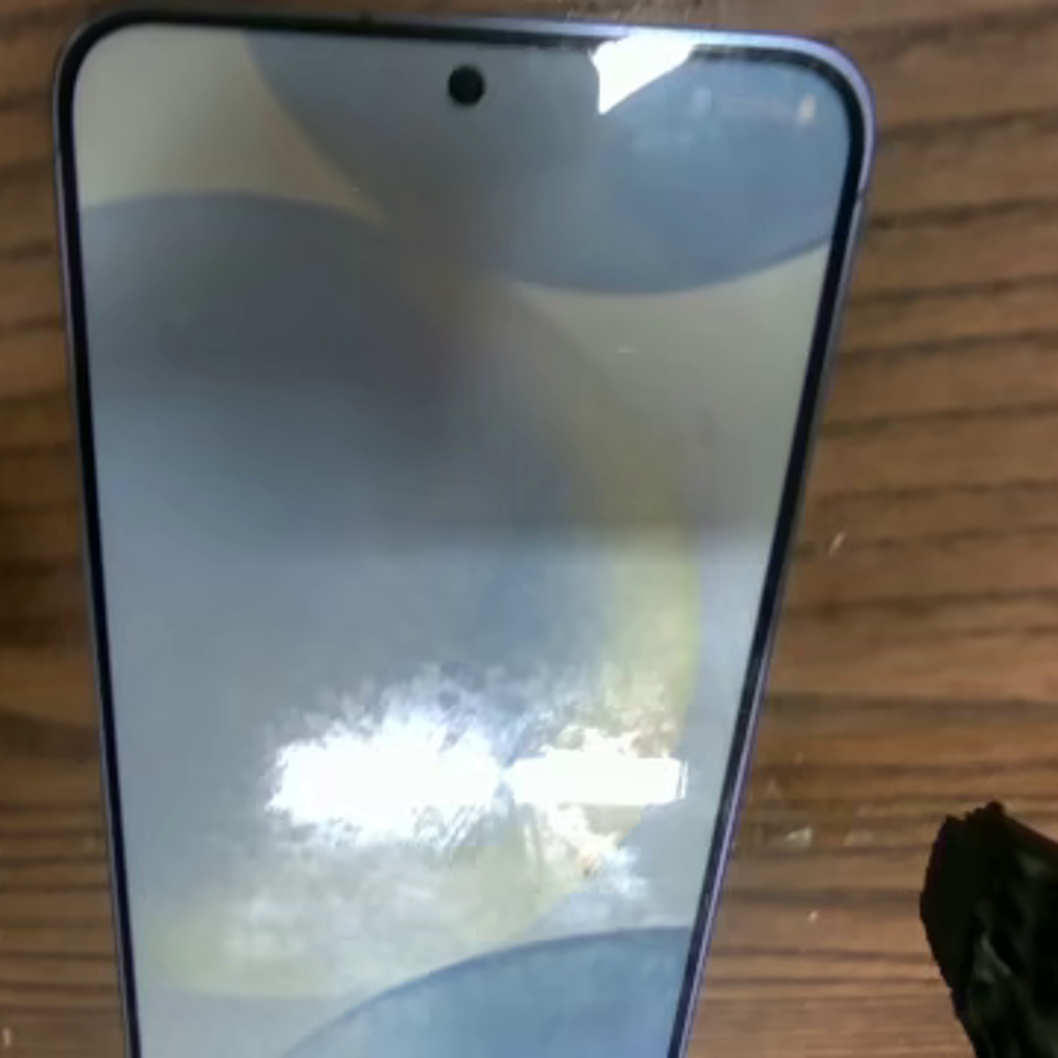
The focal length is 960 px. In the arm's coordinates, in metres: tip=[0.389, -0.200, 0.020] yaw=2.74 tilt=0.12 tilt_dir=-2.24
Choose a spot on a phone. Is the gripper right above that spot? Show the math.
Phone: pixel (459, 245)
Where the gripper would land: (418, 769)
Gap right in the picture ≈ 0.003 m
Gap up in the picture ≈ 0.059 m
Picture right, in the arm's axes = (cos(yaw), sin(yaw)) = (cos(2.74), sin(2.74)) = (-0.920, 0.391)
Picture up, in the arm's axes = (-sin(yaw), cos(yaw)) = (-0.391, -0.920)
Move = gap right · picture right + gap up · picture up = 0.003 · (-0.920, 0.391) + 0.059 · (-0.391, -0.920) = (-0.026, -0.053) m
Goal = tip + move = (0.389, -0.200) + (-0.026, -0.053) = (0.363, -0.253) m
Distance to move = √((-0.026)² + (-0.053)²) = 0.059 m
Lined up (within 0.02 m)? 0.059 ≥ 0.02, so no
